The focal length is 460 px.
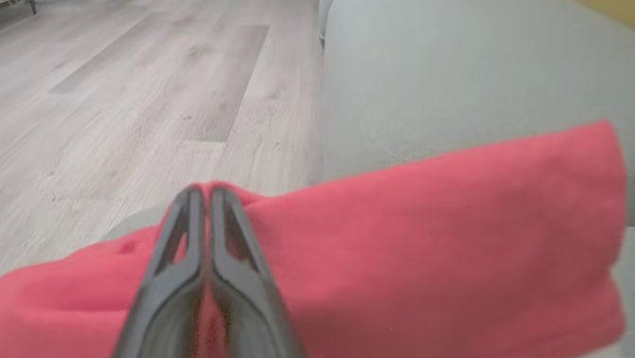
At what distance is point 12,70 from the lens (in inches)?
66.87

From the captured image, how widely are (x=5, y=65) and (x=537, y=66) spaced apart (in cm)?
194.8

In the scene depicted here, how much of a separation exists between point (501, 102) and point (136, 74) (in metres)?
1.430

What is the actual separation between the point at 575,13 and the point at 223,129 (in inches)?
34.05

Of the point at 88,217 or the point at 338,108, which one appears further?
the point at 88,217

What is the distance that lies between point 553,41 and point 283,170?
601 millimetres

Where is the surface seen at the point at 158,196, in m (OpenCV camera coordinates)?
(-0.363, 0.042, 1.024)

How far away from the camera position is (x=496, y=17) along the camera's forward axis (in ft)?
3.265

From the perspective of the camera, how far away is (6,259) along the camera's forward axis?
810 mm

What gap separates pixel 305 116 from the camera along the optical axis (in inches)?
56.52

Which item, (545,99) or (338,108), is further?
(338,108)

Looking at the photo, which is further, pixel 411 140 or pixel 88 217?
pixel 88 217

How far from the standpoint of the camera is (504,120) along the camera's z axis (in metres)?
0.616

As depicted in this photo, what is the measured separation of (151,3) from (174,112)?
67.60 inches

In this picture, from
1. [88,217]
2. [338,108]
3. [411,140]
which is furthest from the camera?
[88,217]

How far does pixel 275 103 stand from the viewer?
59.56 inches

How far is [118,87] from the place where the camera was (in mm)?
1574

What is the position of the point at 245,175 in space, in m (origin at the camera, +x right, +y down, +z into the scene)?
(-0.176, -0.008, 1.131)

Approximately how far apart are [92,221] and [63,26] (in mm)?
1858

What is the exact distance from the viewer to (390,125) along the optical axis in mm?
631

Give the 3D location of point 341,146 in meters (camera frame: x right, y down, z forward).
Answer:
(0.031, -0.047, 0.692)

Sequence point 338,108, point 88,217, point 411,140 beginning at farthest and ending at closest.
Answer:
point 88,217, point 338,108, point 411,140

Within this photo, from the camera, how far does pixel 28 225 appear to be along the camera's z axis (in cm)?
90.0
